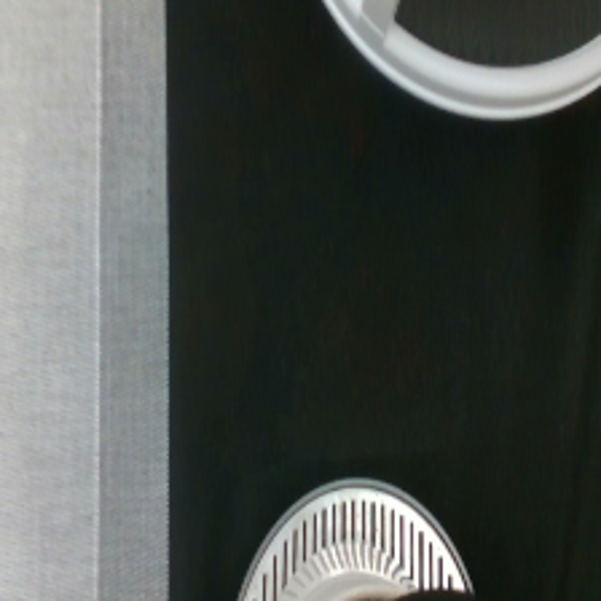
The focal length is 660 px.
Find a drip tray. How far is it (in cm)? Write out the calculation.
Position in the image: (350, 540)
Opposite edges: (266, 540), (449, 540)
Size in pixels = 449 - 266 = 183 px
Physical size ≈ 10.7 cm
Distance from the camera = focal length × physical size / size in pixels = 660 × 10.7 / 183 = 38.6 cm
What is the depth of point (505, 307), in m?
0.429
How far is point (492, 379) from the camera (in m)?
0.424
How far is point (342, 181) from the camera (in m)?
0.430
